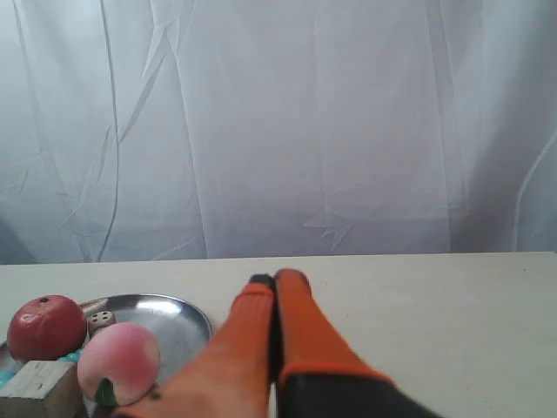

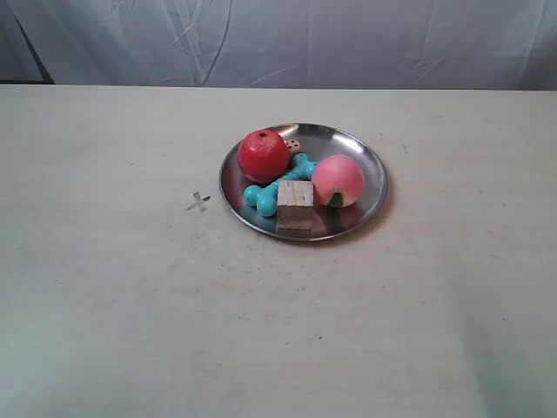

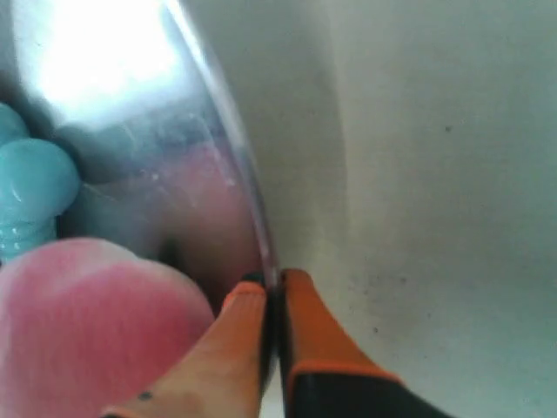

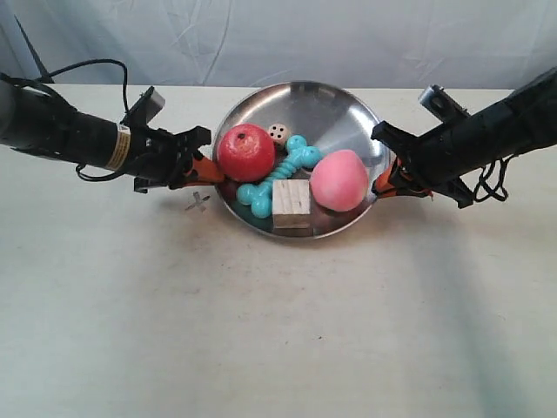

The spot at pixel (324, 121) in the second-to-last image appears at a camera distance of 16.1cm.
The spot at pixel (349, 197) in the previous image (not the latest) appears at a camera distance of 15.8cm.
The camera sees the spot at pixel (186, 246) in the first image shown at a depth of 86.2cm.
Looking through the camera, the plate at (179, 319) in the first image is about 56.6cm away.
